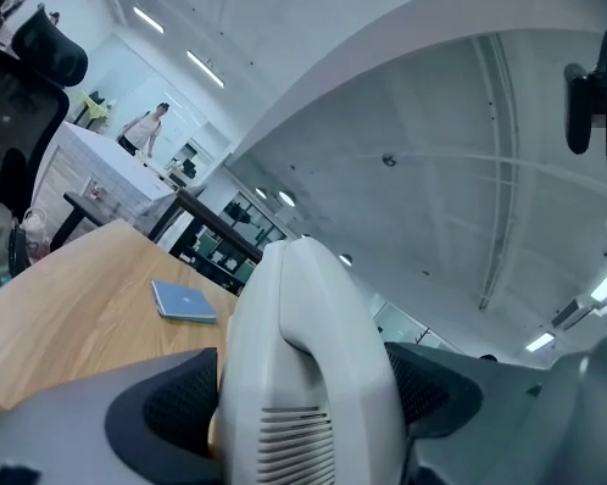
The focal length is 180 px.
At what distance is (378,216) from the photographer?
13.290 ft

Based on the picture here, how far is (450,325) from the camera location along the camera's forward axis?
12.658 ft

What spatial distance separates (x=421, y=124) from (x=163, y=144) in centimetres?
495.9

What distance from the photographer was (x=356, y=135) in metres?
2.798

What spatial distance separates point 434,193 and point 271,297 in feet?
10.955

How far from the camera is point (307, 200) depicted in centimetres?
584.0

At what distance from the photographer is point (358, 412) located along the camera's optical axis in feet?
0.158

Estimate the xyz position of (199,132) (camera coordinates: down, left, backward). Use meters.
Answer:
(-2.863, 2.614, -4.009)

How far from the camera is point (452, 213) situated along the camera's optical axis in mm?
2559

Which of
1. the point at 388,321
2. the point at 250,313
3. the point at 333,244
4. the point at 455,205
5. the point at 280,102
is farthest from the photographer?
the point at 333,244

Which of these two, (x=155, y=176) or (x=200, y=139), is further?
(x=200, y=139)

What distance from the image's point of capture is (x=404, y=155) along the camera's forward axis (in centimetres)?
247.9

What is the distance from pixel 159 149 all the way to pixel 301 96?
3964 millimetres

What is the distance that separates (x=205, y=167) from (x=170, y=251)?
462.9 centimetres

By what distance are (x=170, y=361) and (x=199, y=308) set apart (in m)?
0.595

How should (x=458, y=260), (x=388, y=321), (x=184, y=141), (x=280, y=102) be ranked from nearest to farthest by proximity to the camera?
(x=280, y=102) → (x=458, y=260) → (x=184, y=141) → (x=388, y=321)

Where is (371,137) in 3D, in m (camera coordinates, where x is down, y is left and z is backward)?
(-1.667, -1.053, -2.638)

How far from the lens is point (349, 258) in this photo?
6239 mm

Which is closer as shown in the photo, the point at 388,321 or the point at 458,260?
the point at 458,260

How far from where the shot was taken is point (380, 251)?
5.155 metres

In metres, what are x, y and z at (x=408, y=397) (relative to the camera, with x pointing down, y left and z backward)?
(0.066, -0.046, -0.057)

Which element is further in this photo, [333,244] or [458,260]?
[333,244]

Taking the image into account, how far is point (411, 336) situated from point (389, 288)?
170.3 cm
